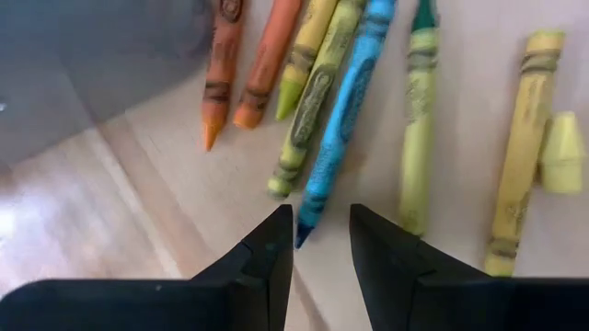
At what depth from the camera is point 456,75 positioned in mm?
101

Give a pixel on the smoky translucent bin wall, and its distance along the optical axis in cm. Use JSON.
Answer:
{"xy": [83, 63], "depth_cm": 11.1}

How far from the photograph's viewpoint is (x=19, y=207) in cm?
12.4

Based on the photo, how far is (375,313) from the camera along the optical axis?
8.1 centimetres

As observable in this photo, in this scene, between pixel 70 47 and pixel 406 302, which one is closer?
pixel 406 302

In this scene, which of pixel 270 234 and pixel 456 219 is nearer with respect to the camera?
pixel 270 234

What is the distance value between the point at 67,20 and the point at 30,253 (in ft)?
0.322

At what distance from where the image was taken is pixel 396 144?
10.6 cm

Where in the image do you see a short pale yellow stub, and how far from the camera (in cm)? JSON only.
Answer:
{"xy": [561, 157], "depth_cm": 9.5}

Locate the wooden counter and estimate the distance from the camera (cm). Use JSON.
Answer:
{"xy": [109, 221], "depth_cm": 12.2}

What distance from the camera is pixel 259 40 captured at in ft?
0.348

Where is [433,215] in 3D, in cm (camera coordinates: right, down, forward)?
(5.0, 1.8, 11.0)

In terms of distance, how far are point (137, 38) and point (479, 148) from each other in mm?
129

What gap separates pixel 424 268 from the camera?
0.061 metres

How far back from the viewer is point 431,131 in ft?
0.330

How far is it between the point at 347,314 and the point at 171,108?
10.6 centimetres

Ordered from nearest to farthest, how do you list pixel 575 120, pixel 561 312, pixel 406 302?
pixel 561 312 → pixel 406 302 → pixel 575 120

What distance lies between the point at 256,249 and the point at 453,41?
93 mm

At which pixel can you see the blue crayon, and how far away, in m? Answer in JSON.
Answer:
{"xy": [345, 109], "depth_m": 0.098}

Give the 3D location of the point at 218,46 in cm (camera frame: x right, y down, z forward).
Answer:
(-2.7, -4.2, 10.4)

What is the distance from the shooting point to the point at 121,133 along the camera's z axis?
11.5 cm
